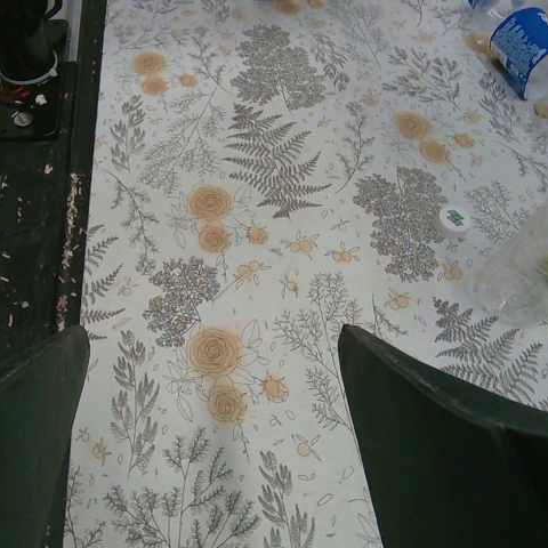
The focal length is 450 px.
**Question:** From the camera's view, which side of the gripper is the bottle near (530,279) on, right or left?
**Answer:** right

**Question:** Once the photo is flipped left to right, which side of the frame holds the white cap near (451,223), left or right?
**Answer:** left

